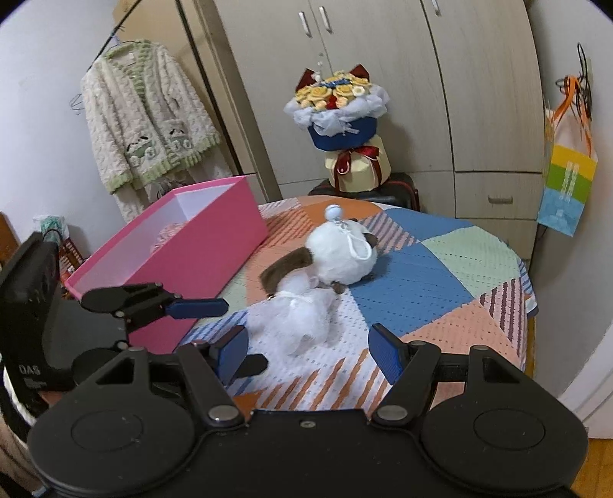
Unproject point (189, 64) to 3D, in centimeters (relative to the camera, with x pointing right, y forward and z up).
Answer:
(-54.3, 99.8, 94.0)

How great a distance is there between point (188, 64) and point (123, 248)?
1.102m

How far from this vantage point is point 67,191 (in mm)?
1121

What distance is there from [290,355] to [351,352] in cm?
5.9

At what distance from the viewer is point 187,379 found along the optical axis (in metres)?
0.070

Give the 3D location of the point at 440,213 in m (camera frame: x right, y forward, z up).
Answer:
(0.491, 0.962, 0.198)

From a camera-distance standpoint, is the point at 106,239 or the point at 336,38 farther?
the point at 106,239

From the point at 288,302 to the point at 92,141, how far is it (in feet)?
3.607

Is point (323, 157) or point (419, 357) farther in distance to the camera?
point (323, 157)

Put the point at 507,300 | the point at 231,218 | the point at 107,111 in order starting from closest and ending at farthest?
the point at 507,300 < the point at 231,218 < the point at 107,111

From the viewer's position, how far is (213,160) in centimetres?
124.4

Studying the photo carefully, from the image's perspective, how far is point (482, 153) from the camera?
0.755 m

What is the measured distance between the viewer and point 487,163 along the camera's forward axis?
76.8 cm

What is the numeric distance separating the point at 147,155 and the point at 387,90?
91.3 cm

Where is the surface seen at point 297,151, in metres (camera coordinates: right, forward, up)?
(-0.037, 1.028, 0.438)

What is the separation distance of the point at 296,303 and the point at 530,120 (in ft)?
3.072

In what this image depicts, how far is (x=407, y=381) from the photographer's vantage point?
2.74 inches

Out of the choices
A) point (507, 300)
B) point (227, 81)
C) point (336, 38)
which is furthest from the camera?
point (227, 81)

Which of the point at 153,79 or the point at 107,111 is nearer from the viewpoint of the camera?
the point at 107,111

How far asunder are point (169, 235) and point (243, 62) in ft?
2.807

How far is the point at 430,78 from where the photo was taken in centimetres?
67.7

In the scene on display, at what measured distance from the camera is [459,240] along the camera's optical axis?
1.127 feet

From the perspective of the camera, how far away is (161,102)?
94.9cm
